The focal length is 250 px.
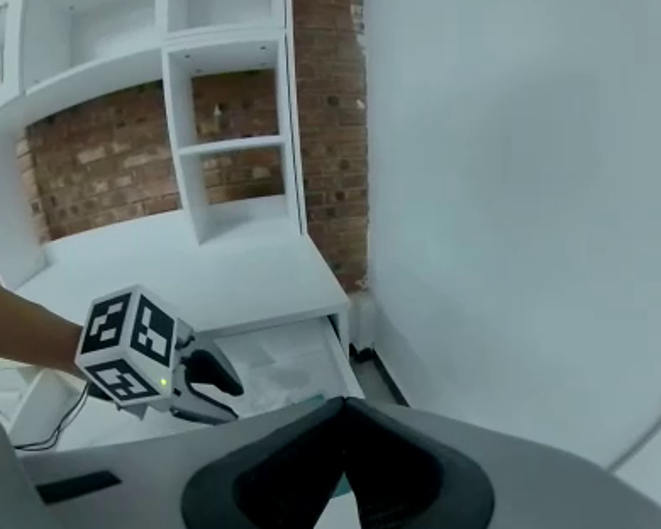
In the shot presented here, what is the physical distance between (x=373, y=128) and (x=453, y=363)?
32.61 inches

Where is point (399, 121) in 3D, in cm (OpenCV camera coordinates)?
(19.9, -43.1, 69.9)

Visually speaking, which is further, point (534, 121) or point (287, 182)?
point (287, 182)

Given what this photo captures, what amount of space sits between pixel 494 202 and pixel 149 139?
1028 millimetres

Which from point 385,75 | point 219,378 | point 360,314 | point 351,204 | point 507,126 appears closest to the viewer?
point 219,378

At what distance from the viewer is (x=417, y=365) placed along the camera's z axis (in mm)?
832

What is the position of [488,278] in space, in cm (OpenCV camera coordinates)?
(32.6, 2.7, 47.2)

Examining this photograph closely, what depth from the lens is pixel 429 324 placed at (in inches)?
28.38

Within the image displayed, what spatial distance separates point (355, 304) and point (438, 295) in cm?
54.8

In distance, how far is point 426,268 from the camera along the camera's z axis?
70.0 cm

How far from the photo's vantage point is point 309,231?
3.411ft

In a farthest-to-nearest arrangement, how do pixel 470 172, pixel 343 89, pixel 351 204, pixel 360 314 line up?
pixel 360 314
pixel 351 204
pixel 343 89
pixel 470 172

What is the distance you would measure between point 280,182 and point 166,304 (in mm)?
775

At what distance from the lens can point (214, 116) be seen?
780 mm

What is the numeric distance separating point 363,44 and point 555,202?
89.3 cm

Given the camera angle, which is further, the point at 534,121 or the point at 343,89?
the point at 343,89

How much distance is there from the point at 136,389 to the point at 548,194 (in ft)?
1.883

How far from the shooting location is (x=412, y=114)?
625 mm

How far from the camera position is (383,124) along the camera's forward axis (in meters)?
0.795

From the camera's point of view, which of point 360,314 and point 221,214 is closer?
point 221,214

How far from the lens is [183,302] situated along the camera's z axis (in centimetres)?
42.6

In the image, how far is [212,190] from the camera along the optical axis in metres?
0.877

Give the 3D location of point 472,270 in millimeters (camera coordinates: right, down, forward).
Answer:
(312, 11, 518)
